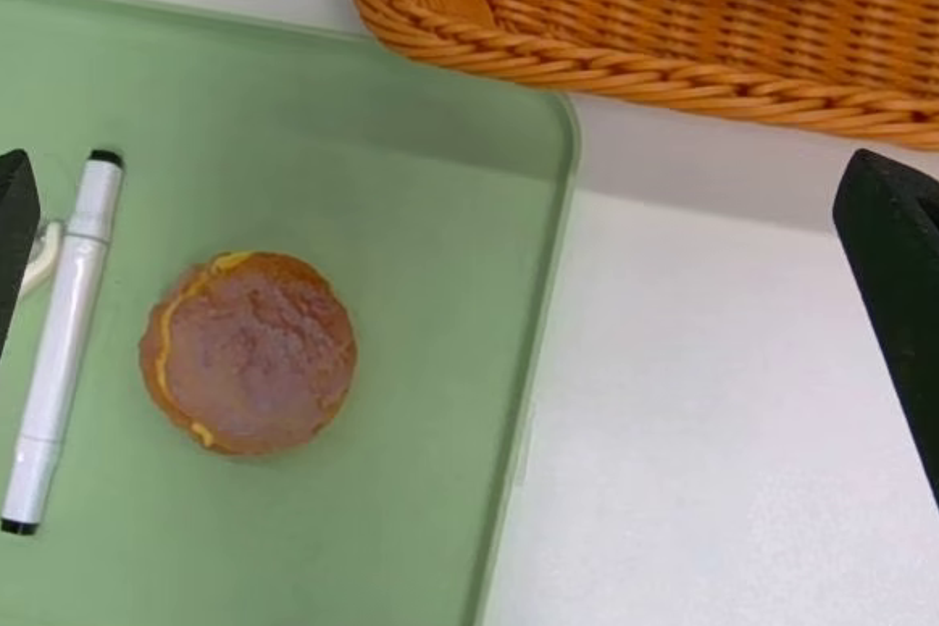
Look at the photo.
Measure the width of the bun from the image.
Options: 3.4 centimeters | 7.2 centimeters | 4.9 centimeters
7.2 centimeters
